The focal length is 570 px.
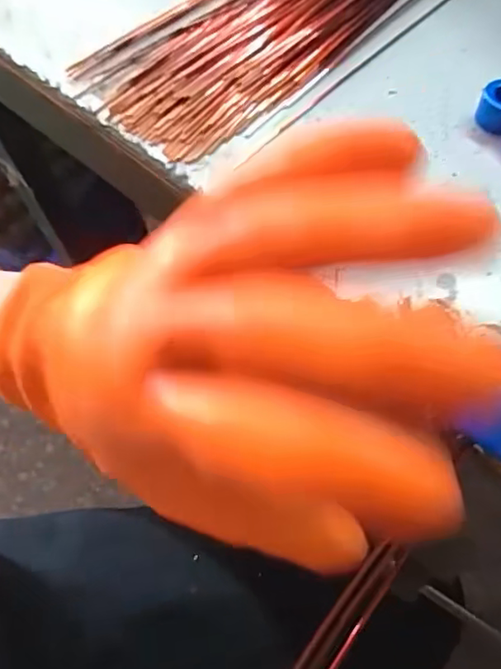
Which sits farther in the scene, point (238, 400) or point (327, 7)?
point (327, 7)

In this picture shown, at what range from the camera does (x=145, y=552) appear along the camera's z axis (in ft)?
1.315

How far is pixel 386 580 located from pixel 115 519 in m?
0.315

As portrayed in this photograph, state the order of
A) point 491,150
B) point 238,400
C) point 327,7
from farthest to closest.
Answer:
point 327,7 → point 491,150 → point 238,400

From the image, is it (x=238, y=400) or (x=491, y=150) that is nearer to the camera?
(x=238, y=400)

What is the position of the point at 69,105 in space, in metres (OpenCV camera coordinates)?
(-0.110, -0.139, 0.364)

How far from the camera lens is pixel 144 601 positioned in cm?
37.4

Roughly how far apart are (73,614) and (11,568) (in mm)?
50

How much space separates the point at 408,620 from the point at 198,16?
46.5cm

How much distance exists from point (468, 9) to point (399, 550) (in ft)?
1.252

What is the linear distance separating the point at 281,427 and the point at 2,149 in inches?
20.09

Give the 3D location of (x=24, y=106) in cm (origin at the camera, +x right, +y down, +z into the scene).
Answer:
(-15.9, -16.0, 42.3)

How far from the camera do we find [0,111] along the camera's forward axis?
469 millimetres

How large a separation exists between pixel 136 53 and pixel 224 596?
357 millimetres

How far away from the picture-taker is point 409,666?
0.423 metres

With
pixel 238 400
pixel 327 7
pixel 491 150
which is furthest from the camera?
pixel 327 7

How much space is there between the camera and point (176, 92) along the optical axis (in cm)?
35.1

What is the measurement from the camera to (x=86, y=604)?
0.370 meters

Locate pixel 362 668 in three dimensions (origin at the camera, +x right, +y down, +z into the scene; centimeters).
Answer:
(8.9, 26.6, 43.5)

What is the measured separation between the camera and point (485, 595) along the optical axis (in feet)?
2.727

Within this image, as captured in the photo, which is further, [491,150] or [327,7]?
[327,7]

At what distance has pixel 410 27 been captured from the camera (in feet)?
1.253

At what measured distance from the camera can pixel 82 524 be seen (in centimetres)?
42.8
